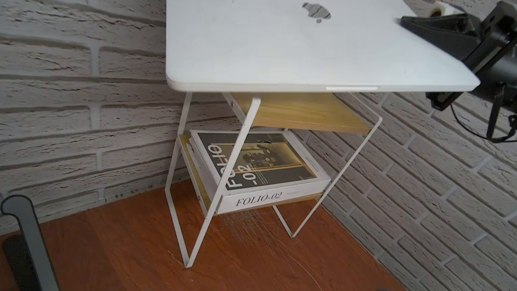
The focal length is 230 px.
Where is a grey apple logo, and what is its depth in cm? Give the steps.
Location: (316, 10)
Edge pixels: (304, 3), (326, 18)
Apparent span = sqrt((326 - 304)**2 + (18 - 3)**2) = 27 px
Physical span ~ 2.9 cm
Distance from the camera = focal length * physical span / apparent span = 230 * 2.9 / 27 = 24.7 cm
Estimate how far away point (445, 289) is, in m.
0.645
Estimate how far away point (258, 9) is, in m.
0.218
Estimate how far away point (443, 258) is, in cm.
63.2
